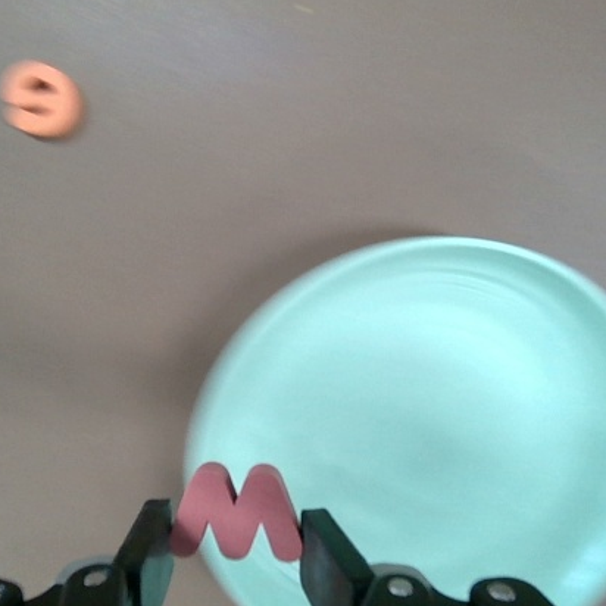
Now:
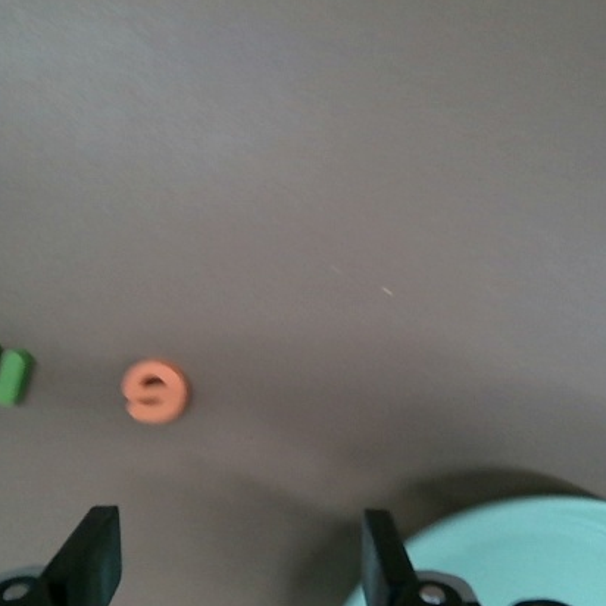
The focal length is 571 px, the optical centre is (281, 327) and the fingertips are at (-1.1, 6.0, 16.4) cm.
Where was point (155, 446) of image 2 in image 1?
[43, 162]
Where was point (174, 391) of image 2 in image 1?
[64, 101]
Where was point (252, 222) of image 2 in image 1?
out of view
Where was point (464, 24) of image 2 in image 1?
out of view
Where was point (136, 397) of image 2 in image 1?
[19, 103]
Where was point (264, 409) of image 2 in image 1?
[163, 132]
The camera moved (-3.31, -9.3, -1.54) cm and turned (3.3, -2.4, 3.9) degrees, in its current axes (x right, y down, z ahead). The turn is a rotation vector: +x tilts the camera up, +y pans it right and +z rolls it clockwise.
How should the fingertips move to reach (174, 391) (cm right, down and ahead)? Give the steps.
Same point in image 1: (64, 101)
Lens distortion: small
Without the rotation = (64, 101) rotated by (-3.3, 2.4, -3.9) degrees = (82, 155)
Parallax in y = 155 - 391 = -236 px
Pixels from centre = 155 - 327 = -172 px
Depth = (focal length * move down - pixels from centre * move ahead) / parallax = (571 * (-9.3) - (-172) * (-1.54)) / (-236) = (-5310.3 - 264.88) / (-236) = -5575.18 / (-236) = 23.6 cm
Right of the camera = (x - centre x) * depth / focal length = (174 - 281) * 23.6 / 571 = -4.4 cm
Down from the camera = (y - centre y) * depth / focal length = (391 - 327) * 23.6 / 571 = 2.6 cm
Offset = (right, down, depth) - fingertips = (-4.4, 2.6, 23.6) - (-1.1, 6.0, 16.4) = (-3.3, -3.4, 7.2) cm
Between the fingers? no
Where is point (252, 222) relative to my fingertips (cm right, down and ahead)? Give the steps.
Same point in image 1: out of view, so can't triangulate
Estimated depth: about 23.6 cm
Right of the camera = (x - centre x) * depth / focal length = (252 - 281) * 23.6 / 571 = -1.2 cm
Down from the camera = (y - centre y) * depth / focal length = (222 - 327) * 23.6 / 571 = -4.3 cm
Offset = (right, down, depth) - fingertips = (-1.2, -4.3, 23.6) - (-1.1, 6.0, 16.4) = (-0.1, -10.3, 7.2) cm
Between the fingers? no
